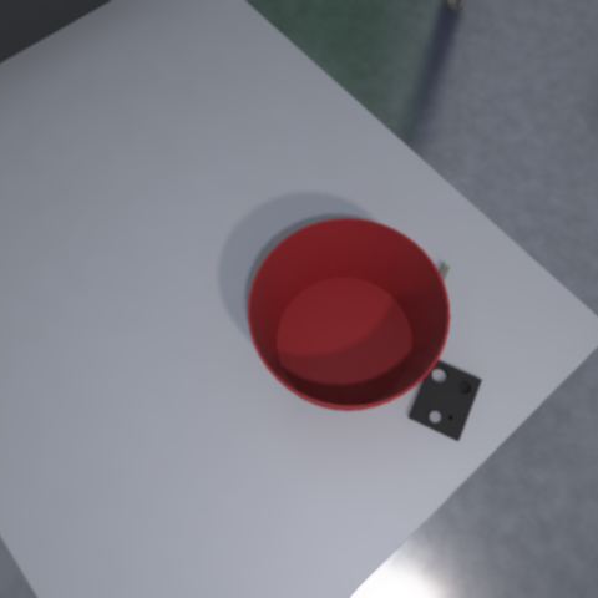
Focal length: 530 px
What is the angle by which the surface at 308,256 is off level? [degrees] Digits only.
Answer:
81
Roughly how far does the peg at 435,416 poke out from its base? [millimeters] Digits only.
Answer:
7
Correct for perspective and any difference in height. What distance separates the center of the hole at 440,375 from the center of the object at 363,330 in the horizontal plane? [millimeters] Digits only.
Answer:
149
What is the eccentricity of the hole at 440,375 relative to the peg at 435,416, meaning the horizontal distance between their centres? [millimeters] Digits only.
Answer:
62
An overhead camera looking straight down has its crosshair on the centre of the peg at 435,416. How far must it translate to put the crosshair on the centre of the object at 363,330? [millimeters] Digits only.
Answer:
171
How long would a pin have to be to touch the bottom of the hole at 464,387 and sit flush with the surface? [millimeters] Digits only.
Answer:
11
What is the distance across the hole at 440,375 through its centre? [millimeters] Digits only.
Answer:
23
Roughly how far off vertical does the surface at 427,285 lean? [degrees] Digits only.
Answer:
8
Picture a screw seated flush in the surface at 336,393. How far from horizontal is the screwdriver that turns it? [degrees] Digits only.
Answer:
90
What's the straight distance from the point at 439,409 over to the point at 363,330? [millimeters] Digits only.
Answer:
159
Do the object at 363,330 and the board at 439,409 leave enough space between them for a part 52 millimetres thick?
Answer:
No
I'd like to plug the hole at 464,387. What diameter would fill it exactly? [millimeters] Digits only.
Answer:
19
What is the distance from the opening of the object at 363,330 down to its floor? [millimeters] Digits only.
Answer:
142
